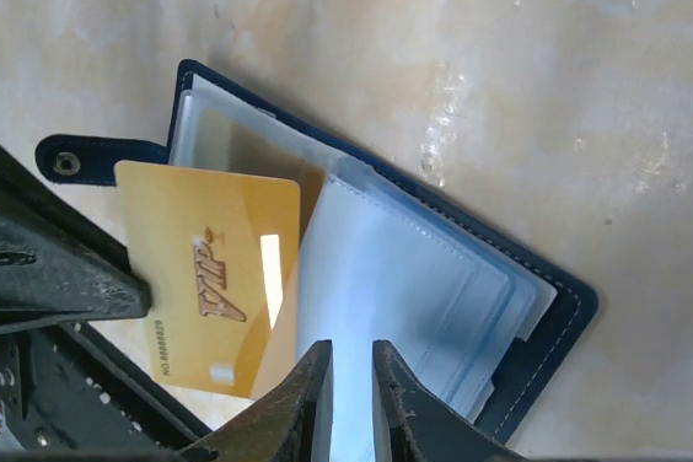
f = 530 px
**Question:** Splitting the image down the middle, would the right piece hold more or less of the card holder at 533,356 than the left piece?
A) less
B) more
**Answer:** B)

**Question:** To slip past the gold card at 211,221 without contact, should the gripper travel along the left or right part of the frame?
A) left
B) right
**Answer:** B)

